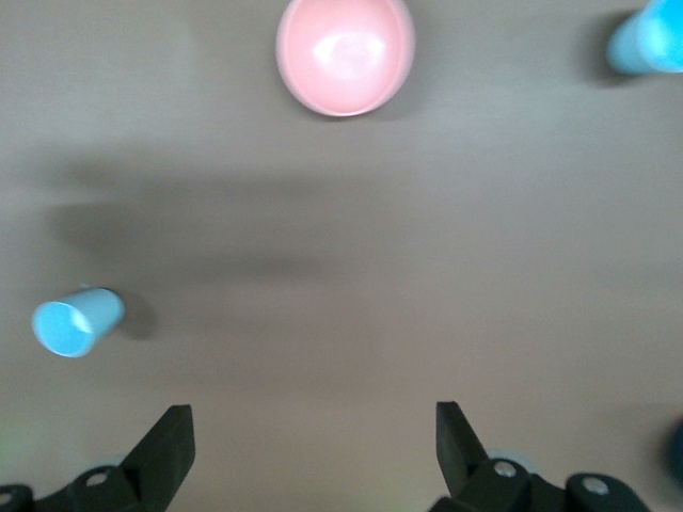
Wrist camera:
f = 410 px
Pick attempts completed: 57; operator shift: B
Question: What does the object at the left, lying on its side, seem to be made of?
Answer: It seems to be made of plastic.

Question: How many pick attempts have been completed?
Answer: 57 pick attempts have been completed.

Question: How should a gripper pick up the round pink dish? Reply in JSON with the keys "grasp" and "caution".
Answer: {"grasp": "pinch the rim from one side", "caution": "keep it level and grip gently so it doesn't slip"}

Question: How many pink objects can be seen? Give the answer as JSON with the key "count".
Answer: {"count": 1}

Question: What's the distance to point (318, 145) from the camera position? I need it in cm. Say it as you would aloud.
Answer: Fifty-one centimetres

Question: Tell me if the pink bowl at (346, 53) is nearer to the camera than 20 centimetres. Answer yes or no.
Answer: No

